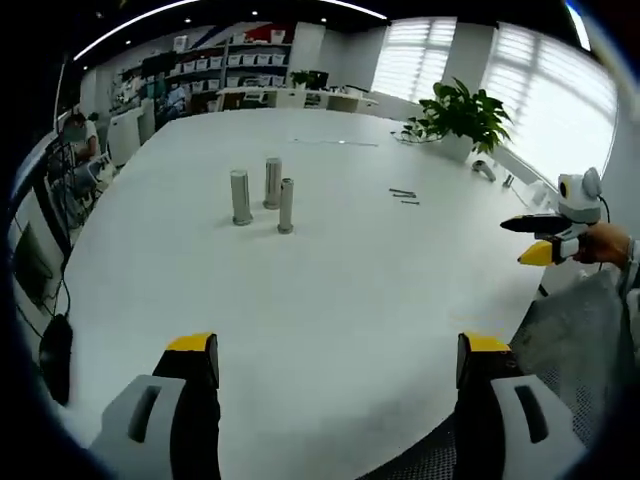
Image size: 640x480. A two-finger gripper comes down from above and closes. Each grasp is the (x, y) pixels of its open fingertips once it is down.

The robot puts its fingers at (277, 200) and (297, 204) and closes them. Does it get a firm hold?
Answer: Yes

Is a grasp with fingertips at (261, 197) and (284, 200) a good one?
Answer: No

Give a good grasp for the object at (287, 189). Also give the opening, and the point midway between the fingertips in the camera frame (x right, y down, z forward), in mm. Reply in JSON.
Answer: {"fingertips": [[273, 201], [300, 206]], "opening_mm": 37, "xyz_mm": [-60, -50, 258]}

